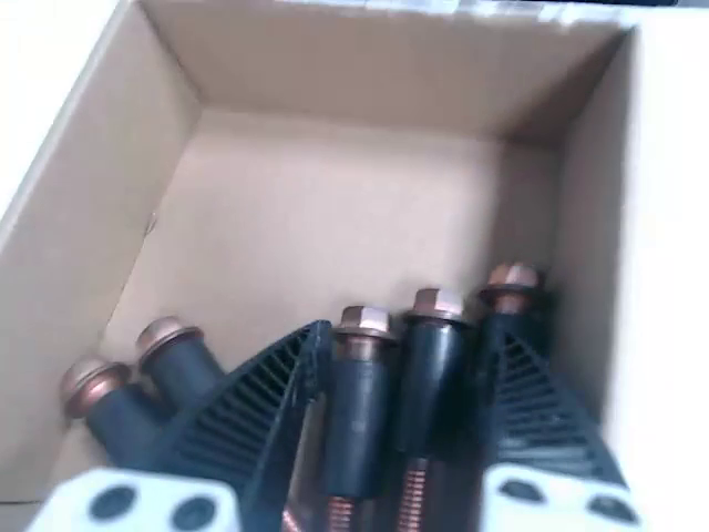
**Question:** how about the point at (20, 220), is it farther than 22 cm from the camera
Yes or no?
**Answer:** no

**Question:** I want to know how far the black sleeve at (434, 377) is from the point at (481, 263).
**Answer:** 4.7 cm

**Question:** Work out how far the copper-headed bolt at (440, 302) is from the point at (648, 218).
**Answer:** 5.8 cm

**Question:** Now determine: the point at (605, 353) or the copper-headed bolt at (440, 302), which is farther from the camera?
**Answer:** the copper-headed bolt at (440, 302)

**Question:** Which is at a greater distance from the camera, the point at (481, 263) or the point at (331, 395)?
**Answer:** the point at (481, 263)

**Question:** How much extra distance from the camera does the point at (648, 218) have compared with the point at (596, 492)?
**Answer:** 4.6 cm

